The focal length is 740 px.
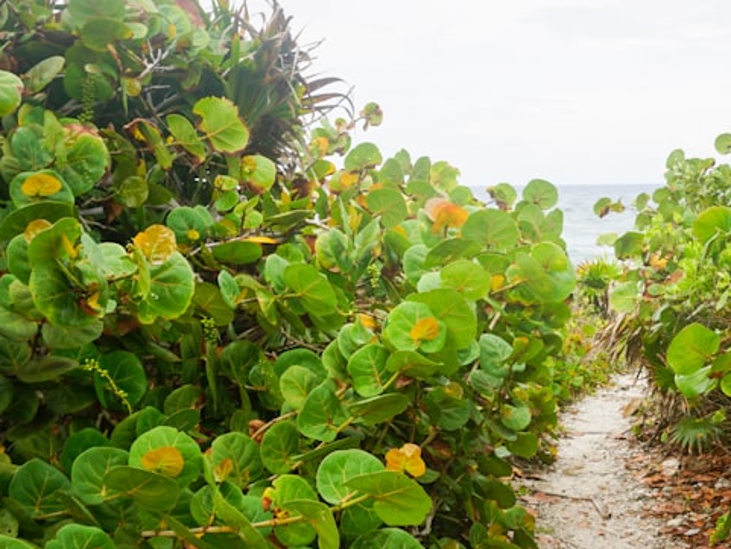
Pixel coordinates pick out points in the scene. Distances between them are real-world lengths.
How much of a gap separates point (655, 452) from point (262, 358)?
3.41 m

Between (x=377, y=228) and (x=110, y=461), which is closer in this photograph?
(x=110, y=461)

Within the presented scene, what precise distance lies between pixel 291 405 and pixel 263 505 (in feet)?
0.97

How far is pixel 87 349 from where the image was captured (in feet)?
5.25

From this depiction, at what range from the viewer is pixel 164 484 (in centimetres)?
121

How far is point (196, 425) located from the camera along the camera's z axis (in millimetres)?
1615

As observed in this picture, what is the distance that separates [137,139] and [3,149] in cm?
47

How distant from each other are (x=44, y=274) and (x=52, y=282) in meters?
0.02

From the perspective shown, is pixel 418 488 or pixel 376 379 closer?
pixel 418 488

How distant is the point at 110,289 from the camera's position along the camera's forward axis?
1356mm

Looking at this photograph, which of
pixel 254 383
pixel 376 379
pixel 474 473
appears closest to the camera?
pixel 376 379

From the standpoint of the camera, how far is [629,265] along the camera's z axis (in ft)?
14.2

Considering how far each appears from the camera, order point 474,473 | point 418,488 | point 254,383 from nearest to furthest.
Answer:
point 418,488 → point 254,383 → point 474,473

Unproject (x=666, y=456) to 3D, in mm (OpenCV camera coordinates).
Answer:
(1834, 1119, 4200)

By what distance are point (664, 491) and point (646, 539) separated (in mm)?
634

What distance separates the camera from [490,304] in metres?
2.07

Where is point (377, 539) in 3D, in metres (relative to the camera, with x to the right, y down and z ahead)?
(0.03, 0.51, 1.42)

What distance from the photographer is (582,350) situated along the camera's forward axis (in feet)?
20.3

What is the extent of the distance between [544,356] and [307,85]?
1.21 m

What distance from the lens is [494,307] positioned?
6.90 feet

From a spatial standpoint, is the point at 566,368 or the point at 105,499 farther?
the point at 566,368

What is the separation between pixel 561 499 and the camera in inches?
147

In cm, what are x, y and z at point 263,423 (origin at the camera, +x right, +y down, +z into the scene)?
(-21, 33, 171)
